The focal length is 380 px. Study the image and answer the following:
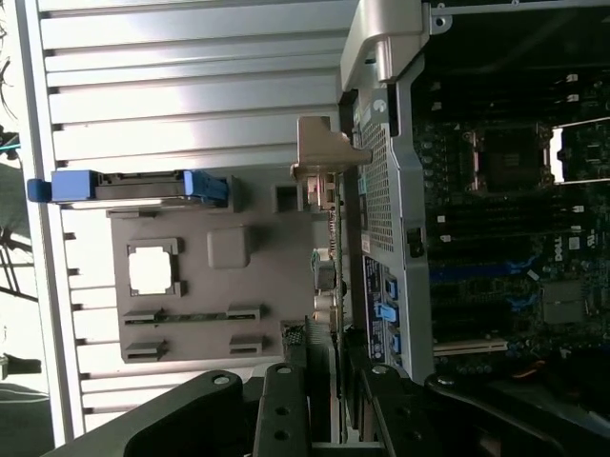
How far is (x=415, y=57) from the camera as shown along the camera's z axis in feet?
0.826

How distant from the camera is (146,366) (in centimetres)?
42.5

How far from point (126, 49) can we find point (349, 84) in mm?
254

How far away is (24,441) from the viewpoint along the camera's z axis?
4.263 feet

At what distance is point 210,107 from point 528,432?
0.408 metres

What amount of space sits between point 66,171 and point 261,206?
197 mm

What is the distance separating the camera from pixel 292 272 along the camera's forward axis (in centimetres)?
41.7

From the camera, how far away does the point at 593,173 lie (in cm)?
40.3

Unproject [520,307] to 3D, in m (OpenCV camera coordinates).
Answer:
(0.234, 0.080, 0.402)

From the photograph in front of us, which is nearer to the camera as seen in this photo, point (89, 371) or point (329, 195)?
point (329, 195)

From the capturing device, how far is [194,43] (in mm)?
407

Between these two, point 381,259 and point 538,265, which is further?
point 538,265

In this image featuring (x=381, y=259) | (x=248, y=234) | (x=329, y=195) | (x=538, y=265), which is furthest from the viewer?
(x=538, y=265)

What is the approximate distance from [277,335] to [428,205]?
218mm

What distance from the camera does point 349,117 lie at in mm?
394

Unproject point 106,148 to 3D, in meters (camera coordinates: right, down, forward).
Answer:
(-0.219, -0.095, 0.413)

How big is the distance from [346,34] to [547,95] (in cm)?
22.4

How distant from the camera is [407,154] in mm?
259

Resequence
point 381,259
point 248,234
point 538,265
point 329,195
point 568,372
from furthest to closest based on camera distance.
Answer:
point 538,265 > point 568,372 > point 381,259 > point 248,234 > point 329,195

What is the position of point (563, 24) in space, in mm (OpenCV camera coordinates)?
(207, -166, 295)

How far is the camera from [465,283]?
406mm

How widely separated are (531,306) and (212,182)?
1.185 ft
